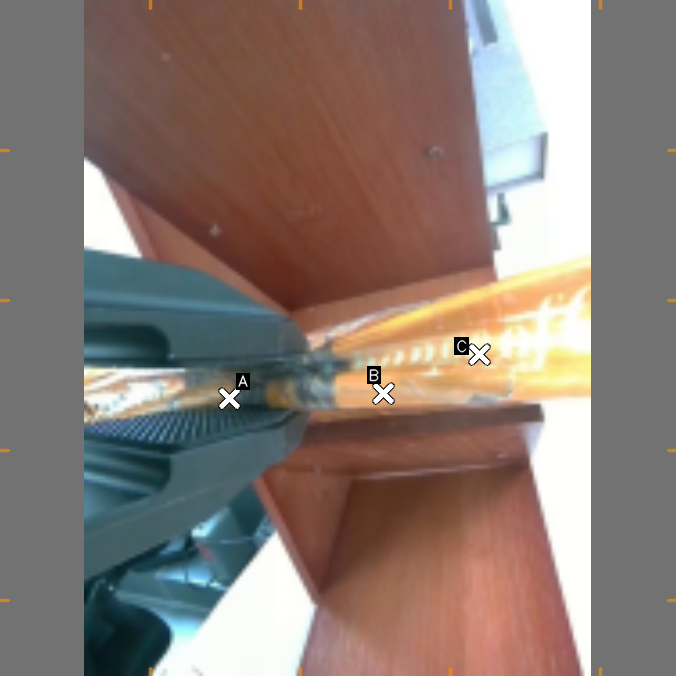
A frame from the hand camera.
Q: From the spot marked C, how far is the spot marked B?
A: 1.9 cm.
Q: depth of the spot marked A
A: 8.8 cm.
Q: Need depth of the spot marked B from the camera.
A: 7.8 cm.
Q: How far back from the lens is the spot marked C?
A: 7.1 cm.
